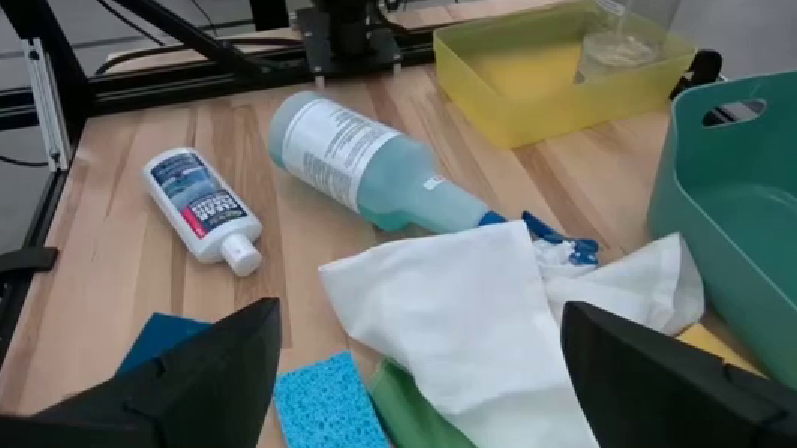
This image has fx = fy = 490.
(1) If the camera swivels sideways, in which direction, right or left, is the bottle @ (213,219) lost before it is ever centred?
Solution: right
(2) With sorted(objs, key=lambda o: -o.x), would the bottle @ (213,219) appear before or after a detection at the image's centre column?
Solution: after
